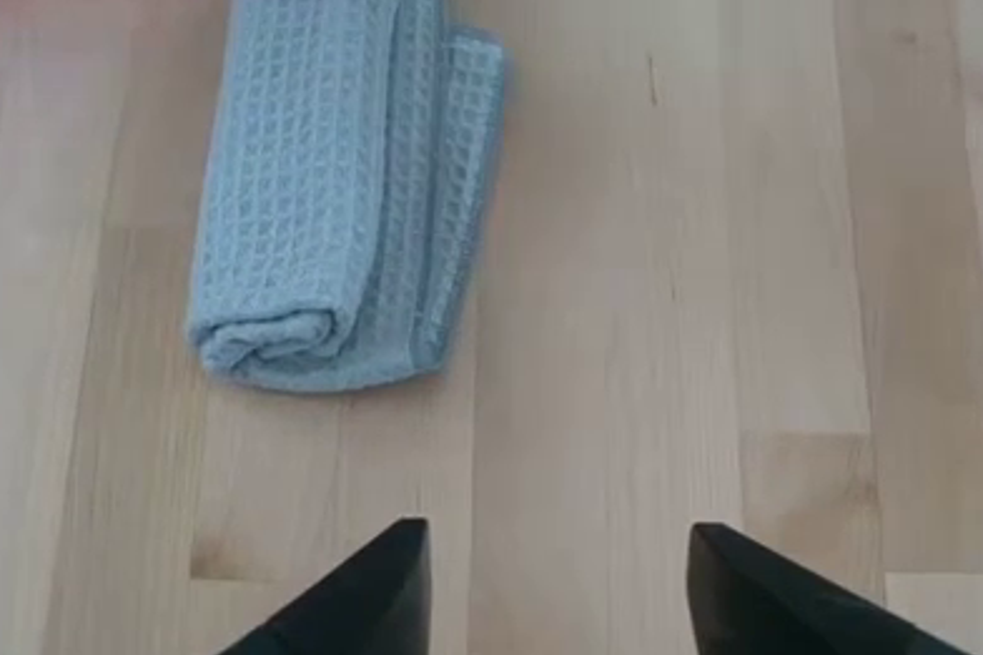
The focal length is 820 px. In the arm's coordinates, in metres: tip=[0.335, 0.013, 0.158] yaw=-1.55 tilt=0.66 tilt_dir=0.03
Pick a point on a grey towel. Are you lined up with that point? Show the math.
Grey towel: at (364, 89)
Where the gripper would land if lowered vertically: (518, 649)
Error right in the image ≈ -0.052 m
Error up in the image ≈ 0.180 m
Image right, in the arm's axes = (cos(yaw), sin(yaw)) = (cos(-1.55), sin(-1.55)) = (0.021, -1.000)
Image up, in the arm's axes = (-sin(yaw), cos(yaw)) = (1.000, 0.021)
Move = error right · image right + error up · image up = -0.052 · (0.021, -1.000) + 0.180 · (1.000, 0.021) = (0.179, 0.056) m
Target = tip + move = (0.335, 0.013) + (0.179, 0.056) = (0.514, 0.069) m
Length of the move = √(0.179² + 0.056²) = 0.188 m
Lined up (within 0.02 m)? 0.188 ≥ 0.02, so no
